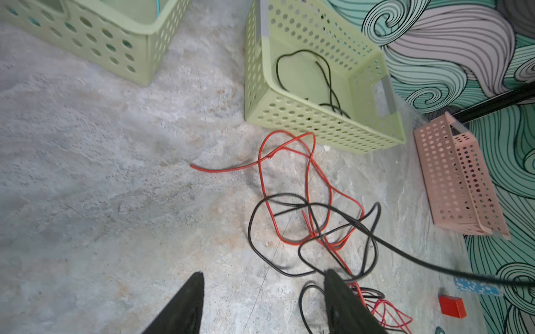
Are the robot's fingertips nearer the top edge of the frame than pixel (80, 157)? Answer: no
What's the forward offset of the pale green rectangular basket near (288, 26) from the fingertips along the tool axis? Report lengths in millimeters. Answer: 352mm
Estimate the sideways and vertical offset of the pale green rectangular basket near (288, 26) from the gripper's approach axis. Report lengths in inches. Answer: 1.8in right, 6.1in up
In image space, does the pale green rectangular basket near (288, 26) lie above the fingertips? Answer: yes
